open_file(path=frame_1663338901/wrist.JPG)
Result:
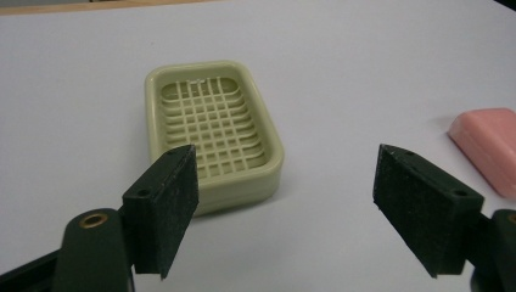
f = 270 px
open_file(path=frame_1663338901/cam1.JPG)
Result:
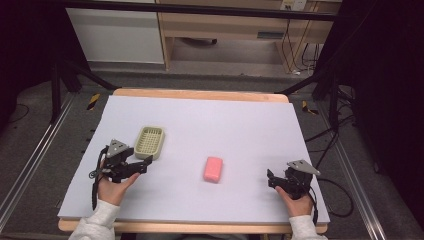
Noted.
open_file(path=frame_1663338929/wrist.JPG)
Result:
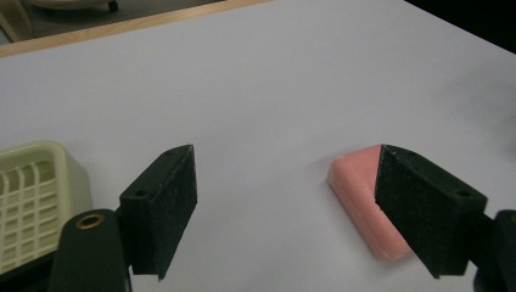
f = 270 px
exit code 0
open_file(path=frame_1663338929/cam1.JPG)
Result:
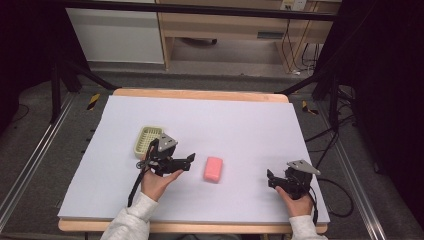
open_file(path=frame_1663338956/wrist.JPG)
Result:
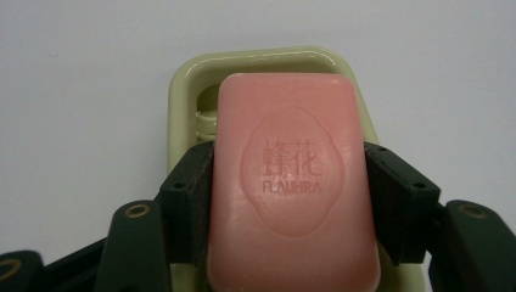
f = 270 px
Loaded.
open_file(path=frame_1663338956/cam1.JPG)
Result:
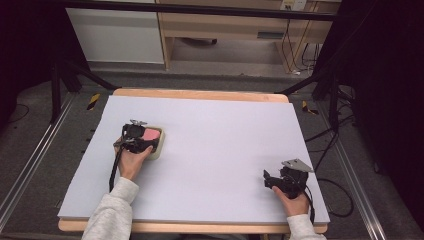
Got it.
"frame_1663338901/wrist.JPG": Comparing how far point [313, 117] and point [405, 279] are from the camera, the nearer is point [405, 279].
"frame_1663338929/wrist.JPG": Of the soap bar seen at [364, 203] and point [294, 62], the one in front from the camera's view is the soap bar seen at [364, 203].
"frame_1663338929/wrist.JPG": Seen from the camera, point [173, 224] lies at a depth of 7.9 cm.
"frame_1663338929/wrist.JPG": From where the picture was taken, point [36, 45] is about 33.0 cm away.
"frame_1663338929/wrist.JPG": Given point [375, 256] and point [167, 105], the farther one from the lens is point [167, 105].
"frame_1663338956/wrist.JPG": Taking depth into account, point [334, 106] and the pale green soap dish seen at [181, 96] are 6.5 cm apart.
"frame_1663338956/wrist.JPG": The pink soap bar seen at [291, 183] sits 7.8 cm from the camera.
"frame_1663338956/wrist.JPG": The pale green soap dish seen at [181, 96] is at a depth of 11.5 cm.
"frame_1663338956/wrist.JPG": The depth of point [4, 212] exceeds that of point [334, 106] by 3.5 cm.
